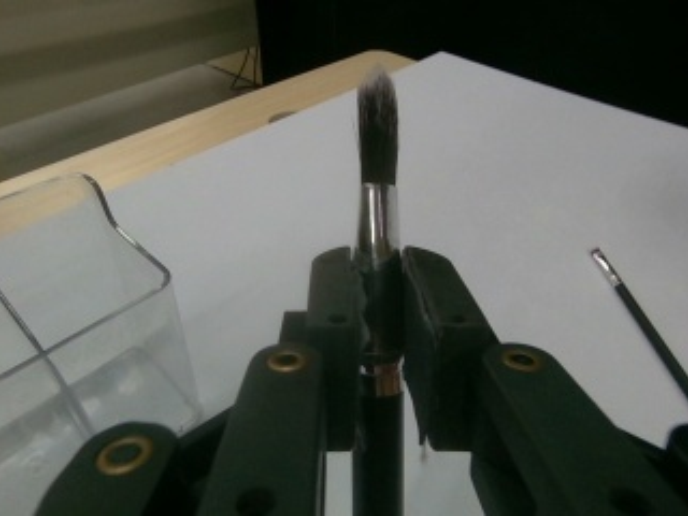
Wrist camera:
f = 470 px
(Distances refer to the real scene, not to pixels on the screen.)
Pixel (577, 33) lies at a distance from pixel (99, 398) of about 103 centimeters.
The thick brush located at (377, 216) lies at a distance from pixel (674, 233) of about 35 centimeters.
Pixel (568, 24) lies at a distance from pixel (450, 495) of about 98 centimeters.
Pixel (239, 196) lies at a distance from pixel (631, 84) of about 84 centimeters.
In the depth comparison of the thick brush located at (377, 216) and pixel (674, 233), the closer one is the thick brush located at (377, 216).
As for pixel (239, 196) and pixel (631, 84), the farther away is pixel (631, 84).
